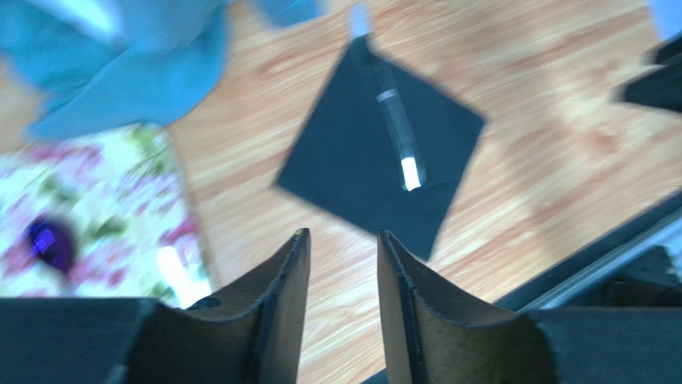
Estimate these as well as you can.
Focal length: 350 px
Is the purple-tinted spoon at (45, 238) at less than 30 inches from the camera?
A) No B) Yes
B

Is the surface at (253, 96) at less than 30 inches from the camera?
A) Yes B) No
A

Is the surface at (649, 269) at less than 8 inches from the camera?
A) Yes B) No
B

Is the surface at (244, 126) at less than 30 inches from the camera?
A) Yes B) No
A

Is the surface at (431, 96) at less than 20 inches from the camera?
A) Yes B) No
A

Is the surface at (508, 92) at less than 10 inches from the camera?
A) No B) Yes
A

